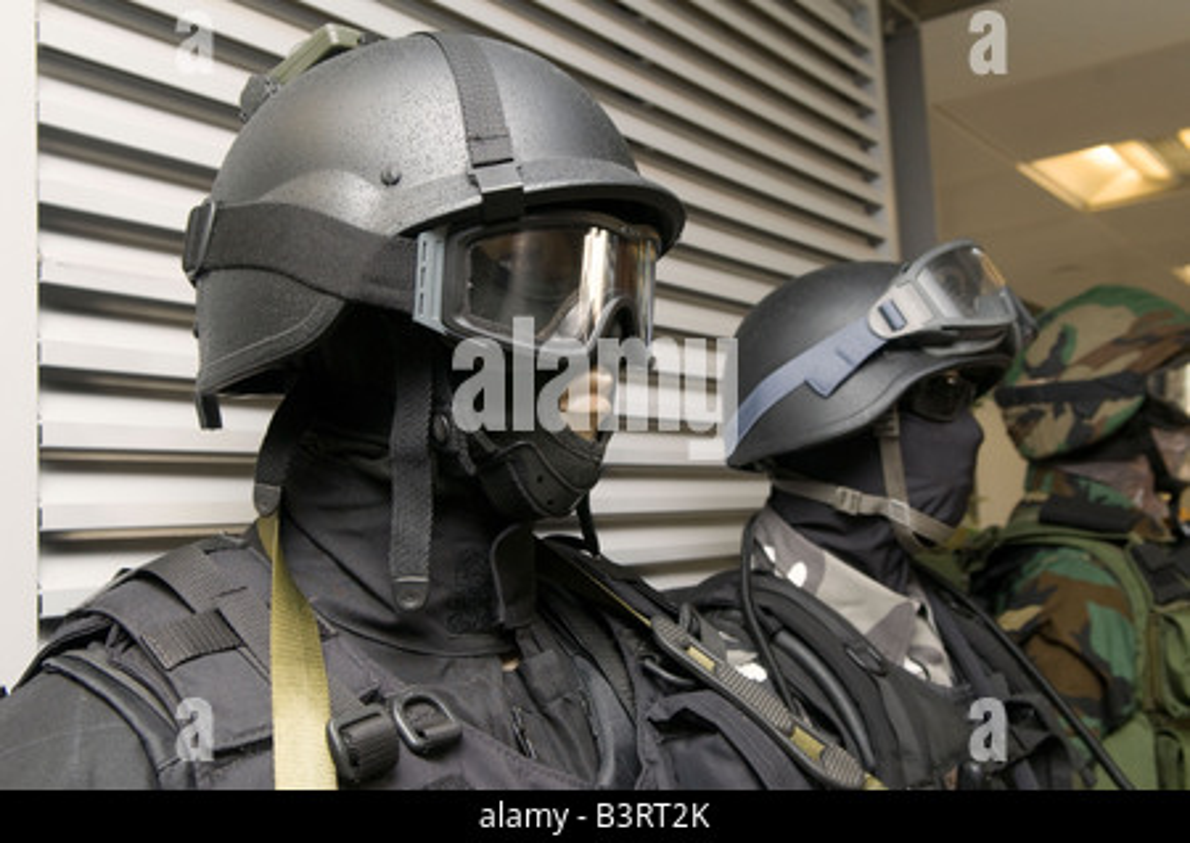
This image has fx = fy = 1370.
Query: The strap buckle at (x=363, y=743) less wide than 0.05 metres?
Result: Yes.
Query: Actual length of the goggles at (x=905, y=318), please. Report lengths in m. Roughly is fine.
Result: Maybe 0.25 metres.
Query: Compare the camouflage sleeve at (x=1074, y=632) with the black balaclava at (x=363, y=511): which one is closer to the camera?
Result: That's the black balaclava.
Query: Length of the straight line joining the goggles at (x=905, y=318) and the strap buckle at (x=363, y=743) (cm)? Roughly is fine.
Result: Approximately 62 centimetres.
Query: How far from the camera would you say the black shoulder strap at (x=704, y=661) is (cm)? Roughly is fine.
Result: Estimated at 84 centimetres.
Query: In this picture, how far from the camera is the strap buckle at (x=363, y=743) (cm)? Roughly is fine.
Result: About 66 centimetres from the camera.
